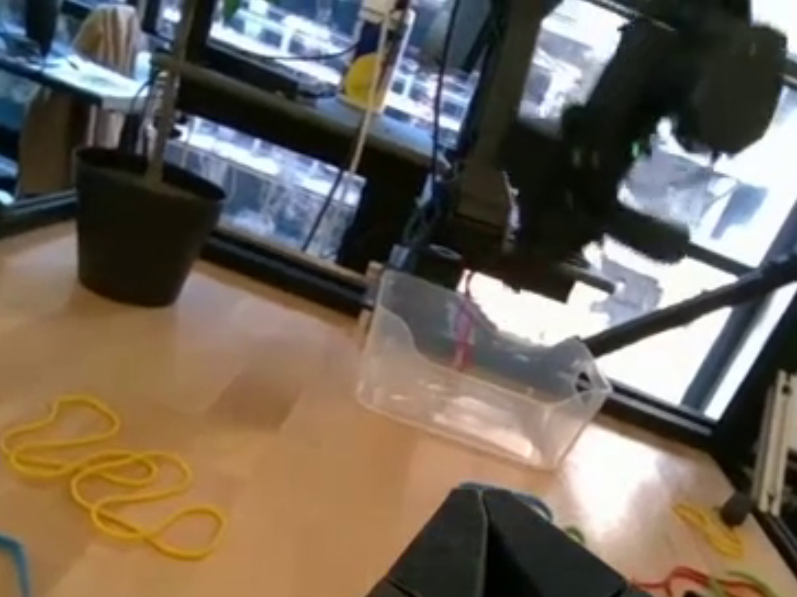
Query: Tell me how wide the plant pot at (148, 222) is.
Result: 94 mm
